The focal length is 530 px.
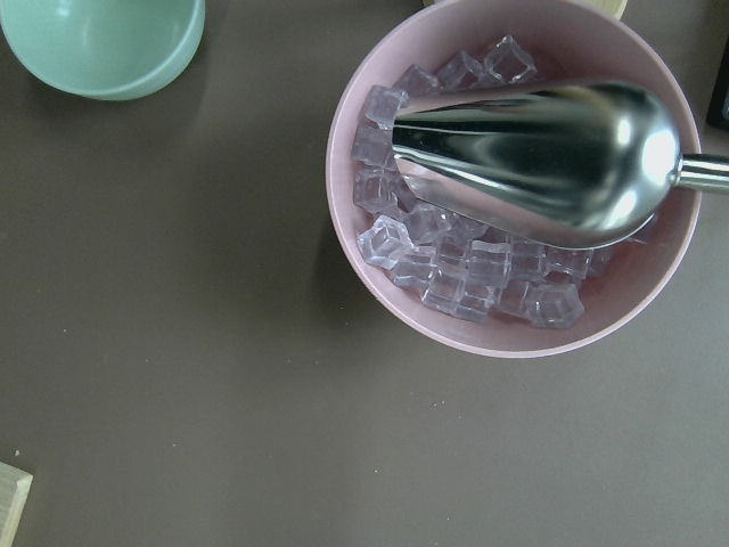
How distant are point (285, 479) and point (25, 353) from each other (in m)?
0.213

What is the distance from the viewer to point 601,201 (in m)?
0.267

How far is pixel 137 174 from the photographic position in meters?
0.390

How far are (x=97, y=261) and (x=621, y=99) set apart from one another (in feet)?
1.173

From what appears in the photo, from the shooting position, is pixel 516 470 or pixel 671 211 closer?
pixel 671 211

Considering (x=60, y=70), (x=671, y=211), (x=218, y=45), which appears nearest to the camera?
(x=671, y=211)

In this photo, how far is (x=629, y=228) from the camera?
0.275m

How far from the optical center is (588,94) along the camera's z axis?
267mm

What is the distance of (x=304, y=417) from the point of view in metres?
0.376

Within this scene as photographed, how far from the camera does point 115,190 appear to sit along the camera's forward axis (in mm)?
390

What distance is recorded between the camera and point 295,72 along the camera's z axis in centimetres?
38.8

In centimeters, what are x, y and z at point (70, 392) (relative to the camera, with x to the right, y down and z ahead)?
(-21.6, 8.8, 38.5)

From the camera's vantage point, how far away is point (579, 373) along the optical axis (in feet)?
1.211

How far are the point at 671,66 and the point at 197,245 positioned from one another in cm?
36.5

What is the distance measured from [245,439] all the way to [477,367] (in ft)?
0.569

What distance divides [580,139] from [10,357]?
0.411 metres

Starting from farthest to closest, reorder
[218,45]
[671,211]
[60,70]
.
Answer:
[218,45] > [60,70] > [671,211]

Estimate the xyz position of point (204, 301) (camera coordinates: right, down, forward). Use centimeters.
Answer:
(-11.8, 2.2, 38.3)

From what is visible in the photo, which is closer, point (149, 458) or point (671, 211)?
point (671, 211)

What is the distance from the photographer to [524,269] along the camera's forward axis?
0.315m

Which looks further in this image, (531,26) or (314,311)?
(314,311)

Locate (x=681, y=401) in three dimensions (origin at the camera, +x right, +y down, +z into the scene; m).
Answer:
(0.219, 0.090, 0.365)

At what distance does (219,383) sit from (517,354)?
215mm
